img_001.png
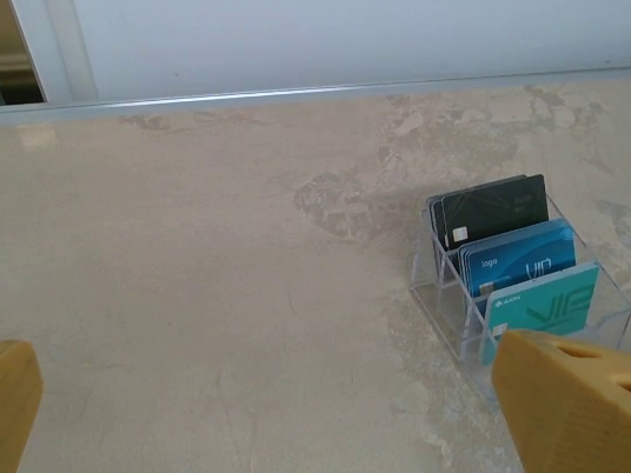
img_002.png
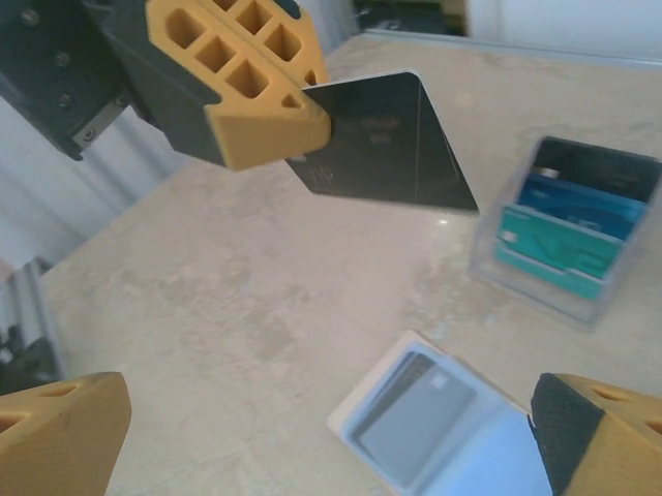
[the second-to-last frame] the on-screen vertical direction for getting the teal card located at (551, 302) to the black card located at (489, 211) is up
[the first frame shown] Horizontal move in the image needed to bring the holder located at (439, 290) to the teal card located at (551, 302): right.
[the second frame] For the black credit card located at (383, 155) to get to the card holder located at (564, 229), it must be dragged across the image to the right.
